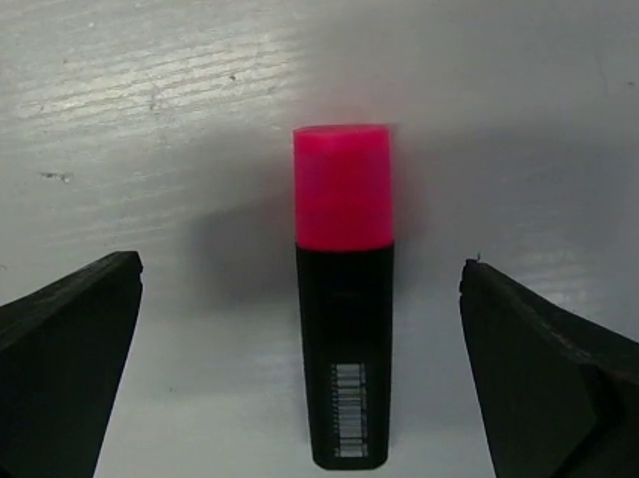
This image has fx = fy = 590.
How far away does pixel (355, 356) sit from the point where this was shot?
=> 17.0 cm
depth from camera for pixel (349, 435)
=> 17.9 cm
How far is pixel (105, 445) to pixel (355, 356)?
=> 9.2 cm
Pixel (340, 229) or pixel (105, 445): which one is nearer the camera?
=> Pixel (340, 229)
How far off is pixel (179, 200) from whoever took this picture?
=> 17.4 cm
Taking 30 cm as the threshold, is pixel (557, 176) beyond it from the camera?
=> No
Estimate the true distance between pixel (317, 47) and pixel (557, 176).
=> 7.7 cm
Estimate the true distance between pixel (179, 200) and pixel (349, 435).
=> 8.6 cm
